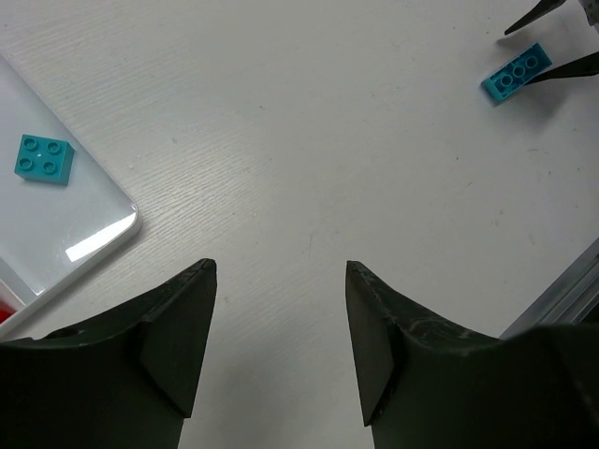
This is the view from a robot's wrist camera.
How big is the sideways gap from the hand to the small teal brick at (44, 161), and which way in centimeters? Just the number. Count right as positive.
-18.8

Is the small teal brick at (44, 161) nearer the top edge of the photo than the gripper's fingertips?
yes

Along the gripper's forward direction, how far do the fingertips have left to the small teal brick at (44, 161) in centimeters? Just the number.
13.5

